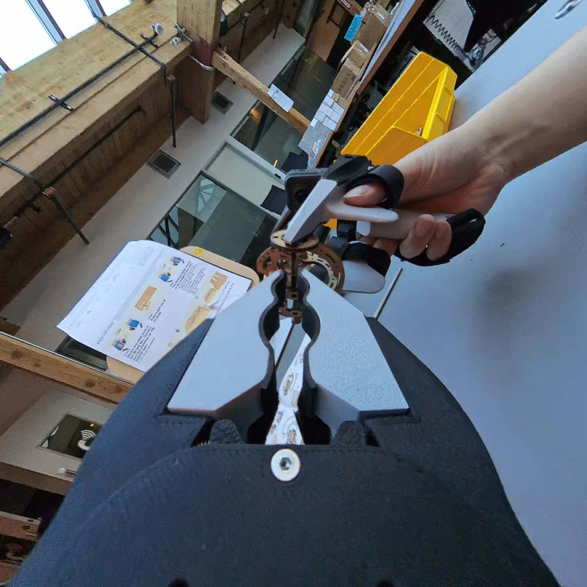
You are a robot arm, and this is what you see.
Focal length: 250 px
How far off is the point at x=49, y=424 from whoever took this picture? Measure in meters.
about 3.308 meters
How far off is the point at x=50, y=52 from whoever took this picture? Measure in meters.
about 2.913 meters
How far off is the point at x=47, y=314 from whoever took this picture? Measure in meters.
about 3.292 meters
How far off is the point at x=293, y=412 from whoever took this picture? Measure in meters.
about 0.396 meters
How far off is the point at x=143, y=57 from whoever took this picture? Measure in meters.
about 3.395 meters
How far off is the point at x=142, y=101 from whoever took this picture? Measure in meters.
about 3.895 meters
